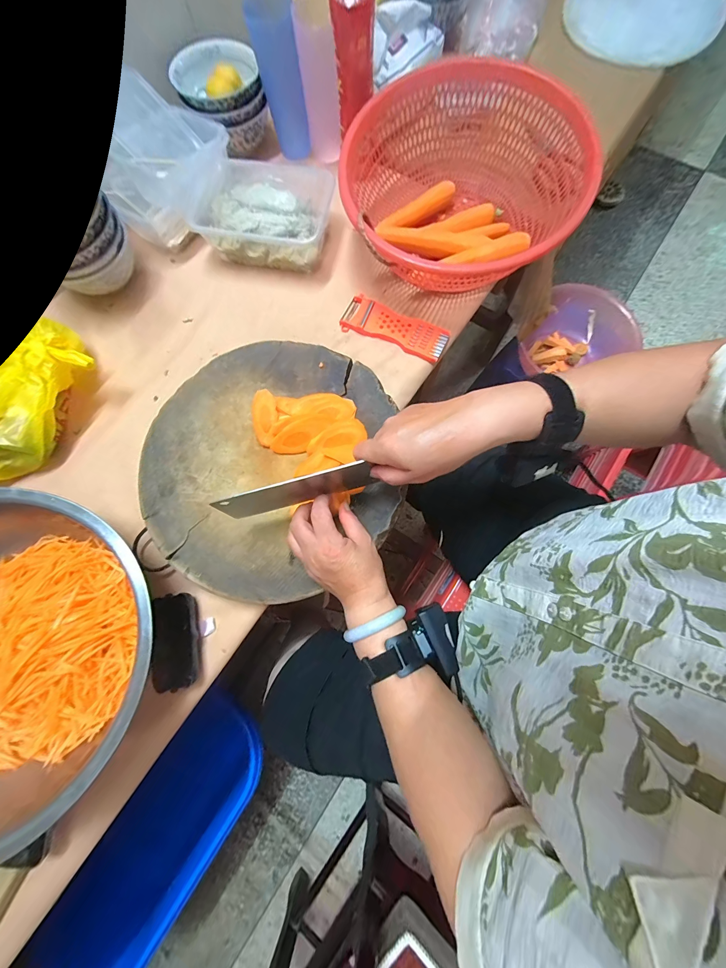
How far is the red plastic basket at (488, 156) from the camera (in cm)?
47.9
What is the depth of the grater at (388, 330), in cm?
50.6
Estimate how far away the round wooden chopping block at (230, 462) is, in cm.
43.5
